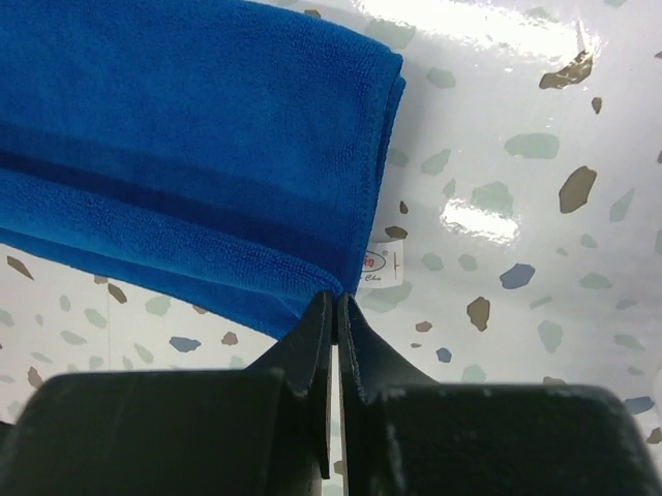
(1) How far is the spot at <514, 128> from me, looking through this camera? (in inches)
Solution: Roughly 6.5in from the viewpoint.
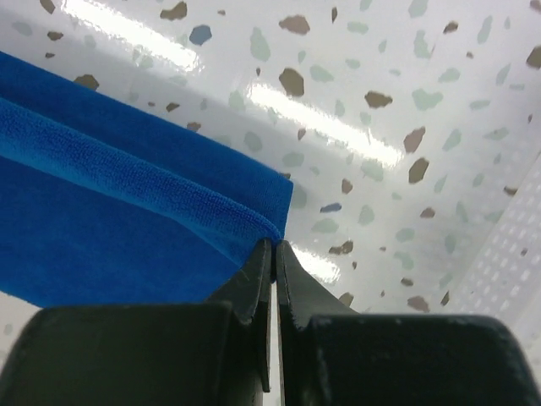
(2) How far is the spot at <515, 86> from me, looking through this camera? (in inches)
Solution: Roughly 9.2in from the viewpoint.
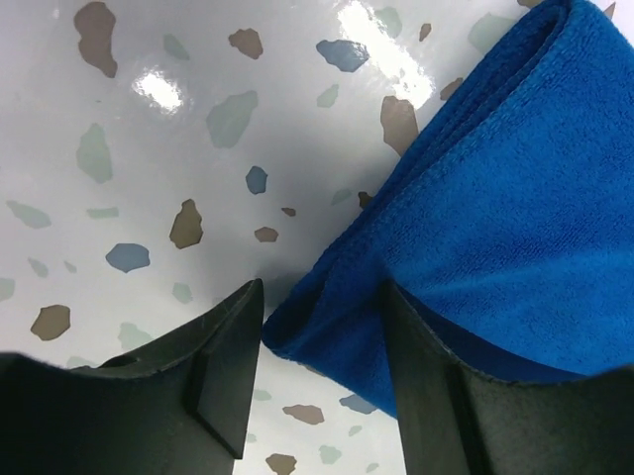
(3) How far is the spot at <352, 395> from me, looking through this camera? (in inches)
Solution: Roughly 7.1in from the viewpoint.
